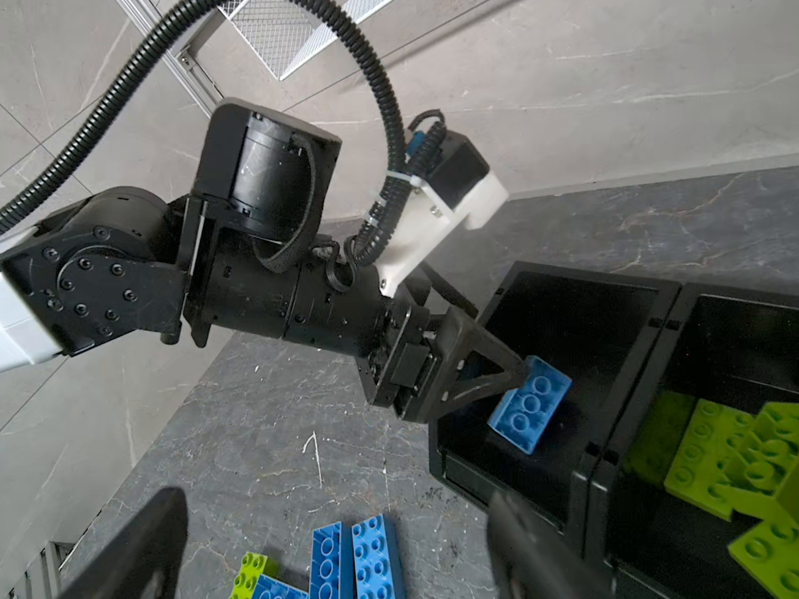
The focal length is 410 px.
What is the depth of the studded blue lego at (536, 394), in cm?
30.0
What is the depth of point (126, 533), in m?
0.075
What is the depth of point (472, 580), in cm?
29.4
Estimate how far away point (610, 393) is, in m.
0.242
